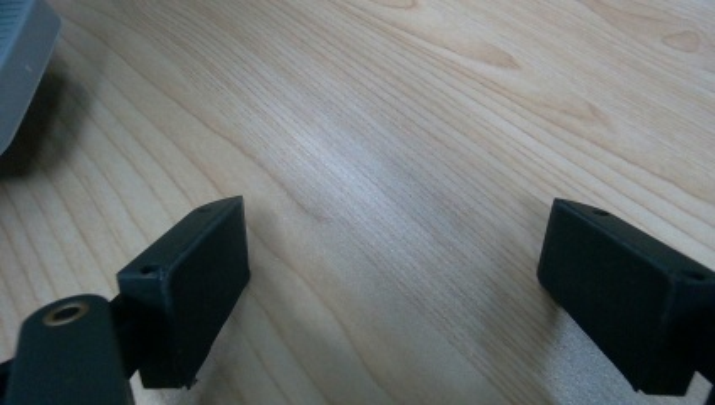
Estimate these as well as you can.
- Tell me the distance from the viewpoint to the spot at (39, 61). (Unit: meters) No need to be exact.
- ~0.11 meters
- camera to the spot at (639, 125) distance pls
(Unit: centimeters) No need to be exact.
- ~13 centimeters
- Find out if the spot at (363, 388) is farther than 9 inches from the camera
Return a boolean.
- false
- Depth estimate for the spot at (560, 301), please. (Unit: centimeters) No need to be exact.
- ~9 centimeters
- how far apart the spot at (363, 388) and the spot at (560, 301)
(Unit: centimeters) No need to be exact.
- ~5 centimeters
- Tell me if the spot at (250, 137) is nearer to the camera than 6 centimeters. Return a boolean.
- false
